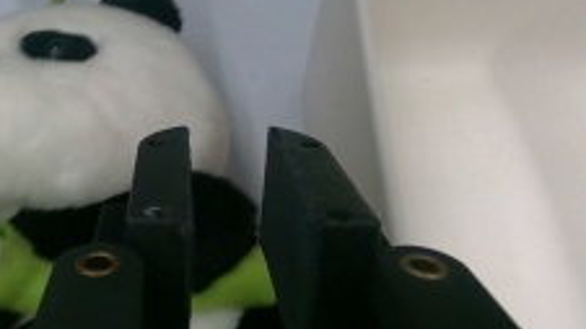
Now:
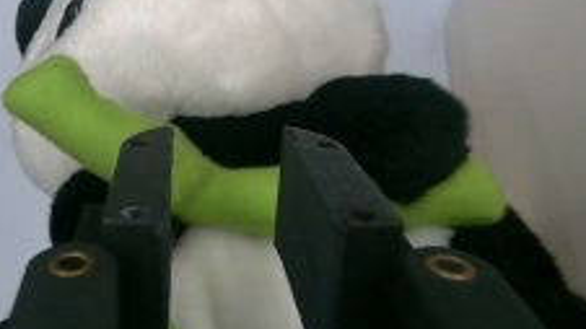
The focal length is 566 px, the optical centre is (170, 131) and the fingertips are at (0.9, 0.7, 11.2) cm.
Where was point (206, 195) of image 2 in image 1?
[28, 292]
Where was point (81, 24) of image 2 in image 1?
out of view
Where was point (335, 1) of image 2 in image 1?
[166, 99]
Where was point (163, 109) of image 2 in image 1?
[10, 204]
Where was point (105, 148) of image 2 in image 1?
out of view
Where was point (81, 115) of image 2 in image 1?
out of view
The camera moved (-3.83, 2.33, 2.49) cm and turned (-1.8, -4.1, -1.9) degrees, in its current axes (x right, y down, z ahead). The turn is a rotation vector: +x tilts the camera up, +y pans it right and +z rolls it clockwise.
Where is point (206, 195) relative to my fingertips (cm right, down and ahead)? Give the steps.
Match in image 1: (28, 292)
Lens distortion: small
With the camera's turn undone = (28, 292) rotated by (1.8, 4.1, 1.9) degrees = (67, 267)
Parallax in x = 67 − 206 = -139 px
Pixels from centre = 67 − 170 = -103 px
Depth = (focal length × move right − pixels from centre × move ahead) ÷ parallax = (566 × (-3.83) − (-103) × 2.49) ÷ (-139) = (-2167.78 − (-256.47)) ÷ (-139) = -1911.31 ÷ (-139) = 13.8 cm
Right of the camera = (x − centre x) × depth ÷ focal length = (206 − 170) × 13.8 ÷ 566 = 0.9 cm
Down from the camera = (y − centre y) × depth ÷ focal length = (195 − 131) × 13.8 ÷ 566 = 1.6 cm
From the fingertips = (right, down, depth) − fingertips = (0.9, 1.6, 13.8) − (0.9, 0.7, 11.2) = (0.0, 0.9, 2.6) cm
Is that point where the fingertips would close? no
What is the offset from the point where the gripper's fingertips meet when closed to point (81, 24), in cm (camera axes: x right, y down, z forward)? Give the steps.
Match in image 1: out of view, so can't triangulate
Estimated depth ≈ 16.9 cm
Right of the camera = (x − centre x) × depth ÷ focal length = (81 − 170) × 16.9 ÷ 566 = -2.7 cm
Down from the camera = (y − centre y) × depth ÷ focal length = (24 − 131) × 16.9 ÷ 566 = -3.2 cm
From the fingertips = (right, down, depth) − fingertips = (-2.7, -3.2, 16.9) − (0.9, 0.7, 11.2) = (-3.6, -3.9, 5.7) cm
Is that point where the fingertips would close? no
